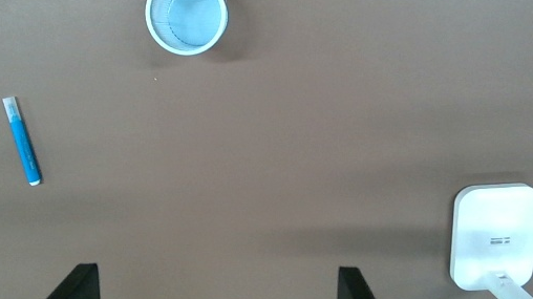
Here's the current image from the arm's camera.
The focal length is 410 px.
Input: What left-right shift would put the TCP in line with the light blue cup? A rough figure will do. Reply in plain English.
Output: From here, 70 millimeters left.
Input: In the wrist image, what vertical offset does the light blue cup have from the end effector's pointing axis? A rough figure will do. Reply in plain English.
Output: It's 176 millimeters up.
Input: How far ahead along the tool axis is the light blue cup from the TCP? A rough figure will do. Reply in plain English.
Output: 394 millimeters in the pointing direction.
